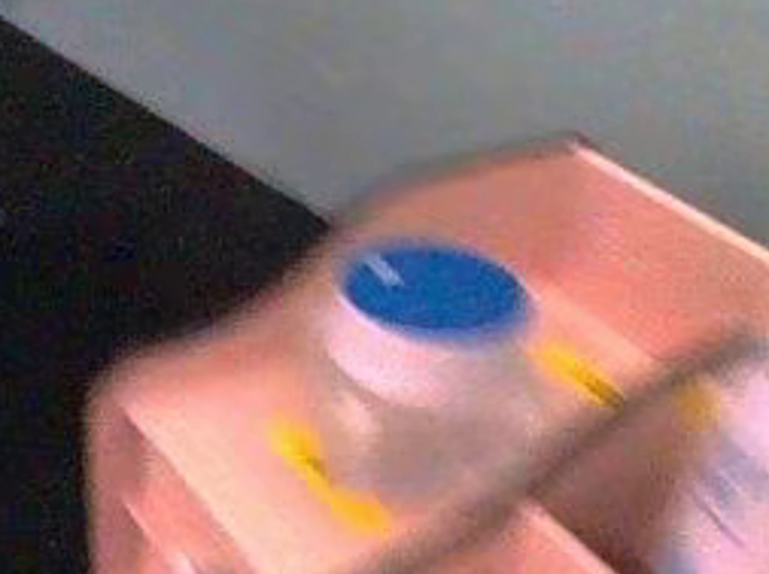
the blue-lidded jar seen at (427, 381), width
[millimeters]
about 60 millimeters
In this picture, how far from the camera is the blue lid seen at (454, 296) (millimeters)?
about 316 millimeters
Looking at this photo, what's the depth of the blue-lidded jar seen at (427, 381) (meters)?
about 0.307 meters
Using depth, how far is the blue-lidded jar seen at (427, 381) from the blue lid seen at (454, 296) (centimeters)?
about 2.5 centimeters
